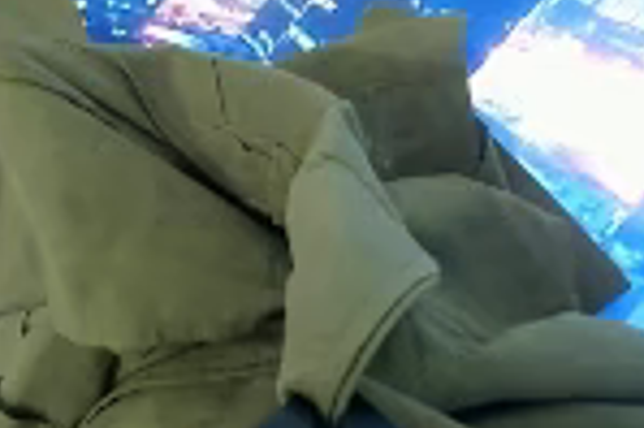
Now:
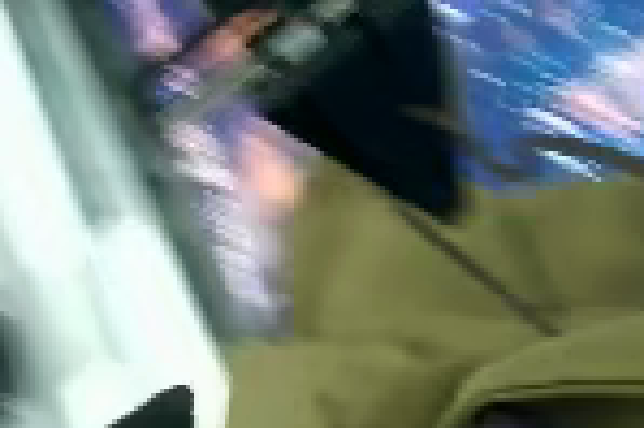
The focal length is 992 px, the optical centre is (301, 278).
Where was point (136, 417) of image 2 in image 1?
on the gripper
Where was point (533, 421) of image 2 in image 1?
on the gripper
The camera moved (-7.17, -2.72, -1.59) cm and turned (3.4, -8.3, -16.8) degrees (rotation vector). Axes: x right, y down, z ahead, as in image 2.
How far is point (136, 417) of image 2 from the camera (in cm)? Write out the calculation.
Match in image 1: it moves with the camera, so can't triangulate
Depth: about 14.9 cm
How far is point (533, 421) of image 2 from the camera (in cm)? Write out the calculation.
Match in image 1: it moves with the camera, so can't triangulate
Depth: about 14.9 cm
